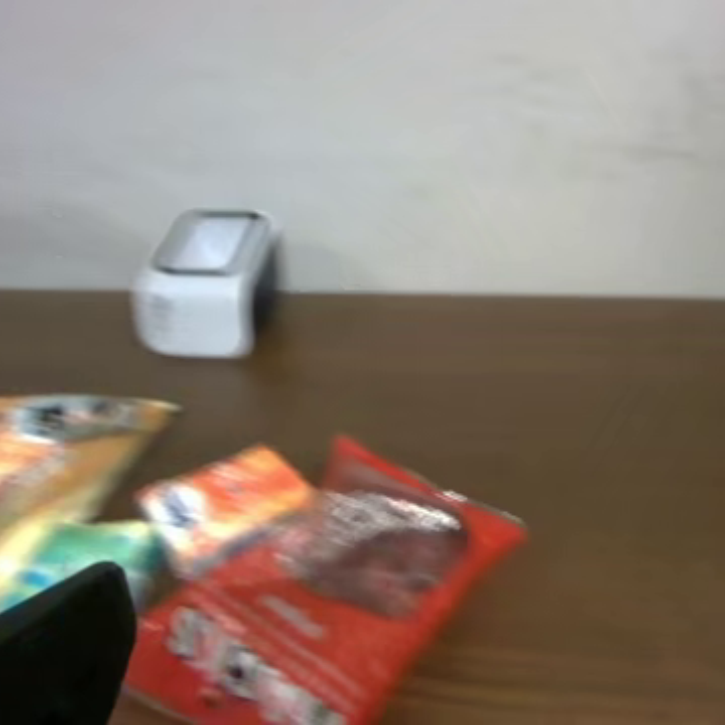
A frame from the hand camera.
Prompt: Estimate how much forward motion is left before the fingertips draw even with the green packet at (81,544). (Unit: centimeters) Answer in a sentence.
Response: Along the gripper's pointing direction, the green packet at (81,544) lies ahead of the fingertips by 16.9 centimeters.

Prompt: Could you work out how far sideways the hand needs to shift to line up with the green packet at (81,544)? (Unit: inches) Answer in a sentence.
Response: The lateral offset of the green packet at (81,544) from the gripper fingertips is 6.8 inches left.

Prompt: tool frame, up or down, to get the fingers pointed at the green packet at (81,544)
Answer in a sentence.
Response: In the gripper frame, pointing straight at the green packet at (81,544) requires the gripper to move down.

